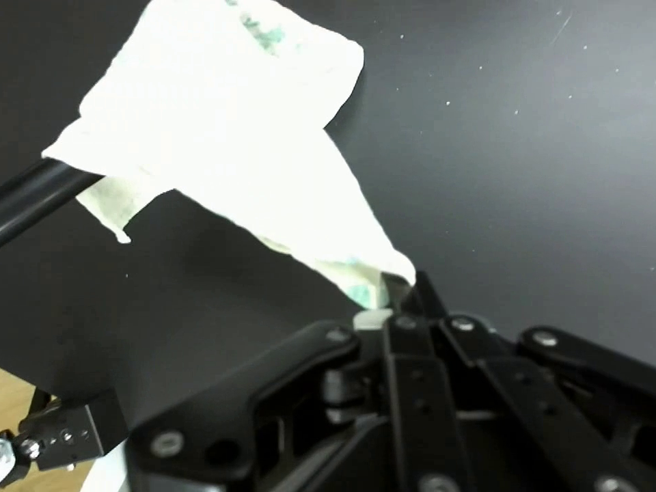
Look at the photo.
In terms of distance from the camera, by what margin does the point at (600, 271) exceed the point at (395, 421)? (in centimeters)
About 26.6 centimeters

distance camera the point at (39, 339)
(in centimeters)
About 43.6 centimeters

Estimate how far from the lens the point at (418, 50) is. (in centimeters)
About 35.3 centimeters

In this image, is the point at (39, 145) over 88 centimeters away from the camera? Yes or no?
No

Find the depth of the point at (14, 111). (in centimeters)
About 41.2 centimeters

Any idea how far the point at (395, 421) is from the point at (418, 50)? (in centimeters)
About 32.0 centimeters

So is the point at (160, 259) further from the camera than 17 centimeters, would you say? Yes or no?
Yes

